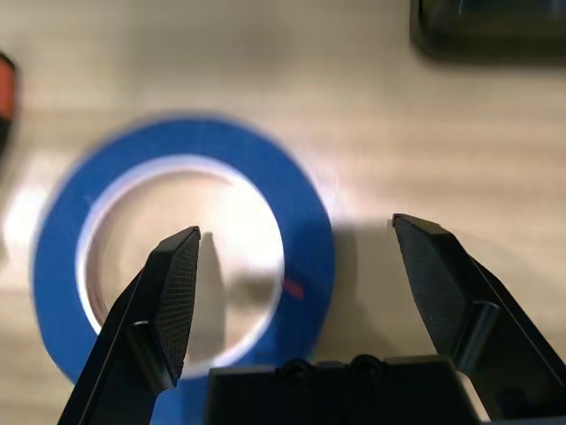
What's the camera's distance to the blue tape roll @ (296, 332)? Give it in m. Digits only.
0.146

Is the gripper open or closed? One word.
Open

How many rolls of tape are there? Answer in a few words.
One roll

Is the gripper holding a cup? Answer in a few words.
No, it isn't.

Could you figure out which of the surface at (95, 35) and the surface at (532, 311) is farther away?
surface at (95, 35)

